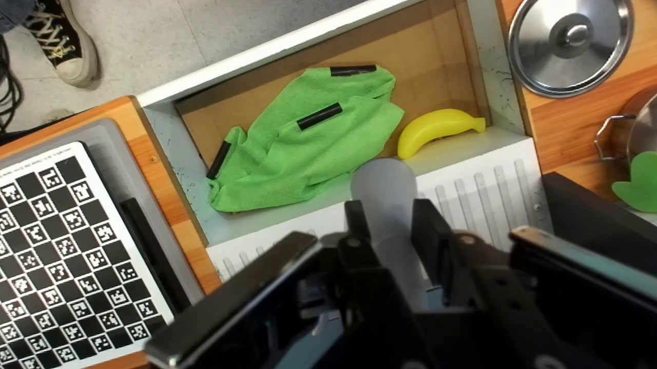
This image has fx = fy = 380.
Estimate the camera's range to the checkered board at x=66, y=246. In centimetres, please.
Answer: Approximately 34.1 cm.
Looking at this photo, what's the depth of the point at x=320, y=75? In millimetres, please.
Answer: Approximately 407 mm.
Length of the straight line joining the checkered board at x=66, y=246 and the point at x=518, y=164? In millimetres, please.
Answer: Approximately 418 mm.
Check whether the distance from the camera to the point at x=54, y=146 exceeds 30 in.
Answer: Nope.
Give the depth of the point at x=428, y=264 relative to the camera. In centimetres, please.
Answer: Approximately 11.8 cm.
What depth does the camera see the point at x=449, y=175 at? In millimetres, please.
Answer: Approximately 355 mm.
